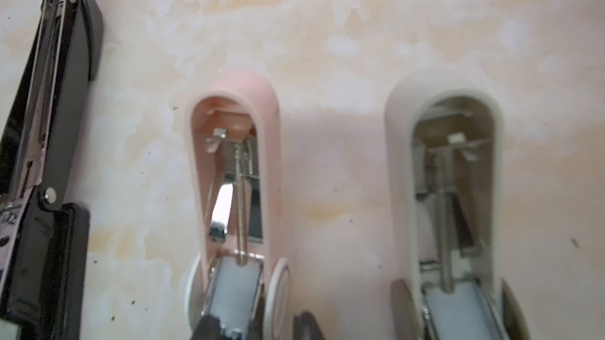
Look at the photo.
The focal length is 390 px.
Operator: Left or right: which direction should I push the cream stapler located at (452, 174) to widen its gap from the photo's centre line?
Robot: right
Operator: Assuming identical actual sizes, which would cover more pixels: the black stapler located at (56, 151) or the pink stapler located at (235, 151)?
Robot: the pink stapler
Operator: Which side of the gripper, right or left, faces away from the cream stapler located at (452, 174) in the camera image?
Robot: left
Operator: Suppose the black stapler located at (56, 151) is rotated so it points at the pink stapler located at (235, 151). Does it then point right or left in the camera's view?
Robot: right
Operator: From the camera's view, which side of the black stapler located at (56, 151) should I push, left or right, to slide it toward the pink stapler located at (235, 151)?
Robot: left
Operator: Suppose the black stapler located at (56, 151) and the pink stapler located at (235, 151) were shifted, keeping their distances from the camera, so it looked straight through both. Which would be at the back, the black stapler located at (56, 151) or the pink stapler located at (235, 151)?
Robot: the black stapler
